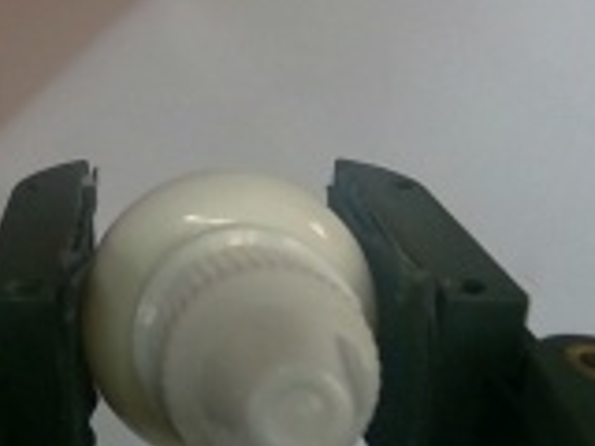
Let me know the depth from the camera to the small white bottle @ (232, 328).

73 mm

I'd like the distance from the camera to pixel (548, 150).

264 mm

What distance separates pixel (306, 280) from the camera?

77 mm

